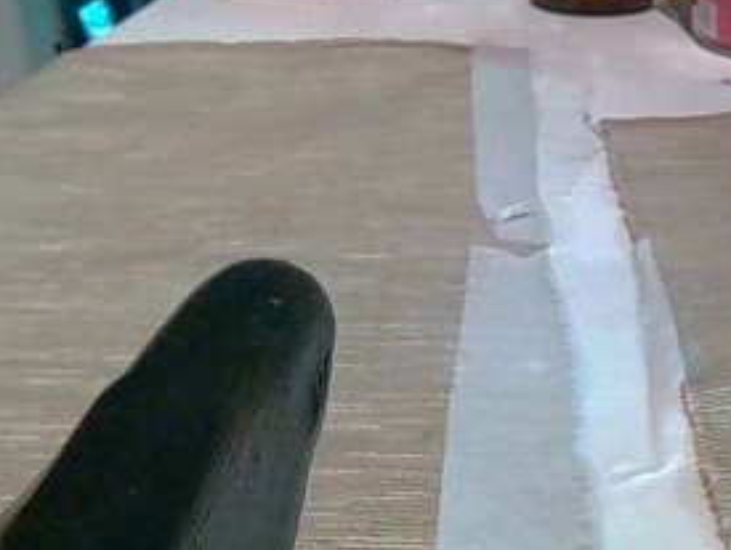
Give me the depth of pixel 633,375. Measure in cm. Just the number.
20.0
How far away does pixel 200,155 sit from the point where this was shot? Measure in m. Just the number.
0.325
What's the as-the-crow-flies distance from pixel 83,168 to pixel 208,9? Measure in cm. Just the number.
21.3
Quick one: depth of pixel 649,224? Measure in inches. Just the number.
10.4
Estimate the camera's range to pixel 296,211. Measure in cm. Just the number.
28.3
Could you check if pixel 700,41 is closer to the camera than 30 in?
Yes
